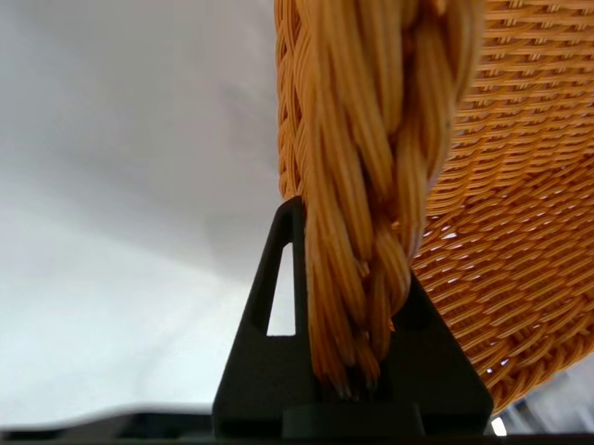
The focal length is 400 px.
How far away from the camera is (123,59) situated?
0.137 m

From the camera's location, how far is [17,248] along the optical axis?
0.167 m

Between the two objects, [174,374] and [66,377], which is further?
[174,374]

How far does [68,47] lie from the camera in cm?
12.9

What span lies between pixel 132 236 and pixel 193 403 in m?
0.185

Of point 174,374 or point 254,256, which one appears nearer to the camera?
point 254,256

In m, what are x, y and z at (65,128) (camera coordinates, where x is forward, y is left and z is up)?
(0.144, 0.084, 0.034)

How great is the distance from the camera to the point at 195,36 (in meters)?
0.142

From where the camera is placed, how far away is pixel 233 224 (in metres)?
0.206

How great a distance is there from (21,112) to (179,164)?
0.058 m

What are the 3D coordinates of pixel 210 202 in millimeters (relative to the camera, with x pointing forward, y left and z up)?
(191, 41, 10)

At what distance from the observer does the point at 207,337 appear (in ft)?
0.854

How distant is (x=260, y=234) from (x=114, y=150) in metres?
0.088

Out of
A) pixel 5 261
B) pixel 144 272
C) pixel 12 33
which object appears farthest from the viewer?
pixel 144 272

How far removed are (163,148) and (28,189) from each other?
0.053 m

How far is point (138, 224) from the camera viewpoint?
18.3cm

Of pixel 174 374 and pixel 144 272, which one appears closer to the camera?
pixel 144 272

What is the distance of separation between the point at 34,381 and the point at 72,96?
0.174 m

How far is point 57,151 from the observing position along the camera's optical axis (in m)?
0.148

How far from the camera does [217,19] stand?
141mm

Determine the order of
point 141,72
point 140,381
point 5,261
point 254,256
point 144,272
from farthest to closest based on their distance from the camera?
point 140,381, point 254,256, point 144,272, point 5,261, point 141,72

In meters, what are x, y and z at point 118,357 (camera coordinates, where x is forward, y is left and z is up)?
(0.239, 0.108, -0.082)

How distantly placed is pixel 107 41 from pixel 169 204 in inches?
2.85
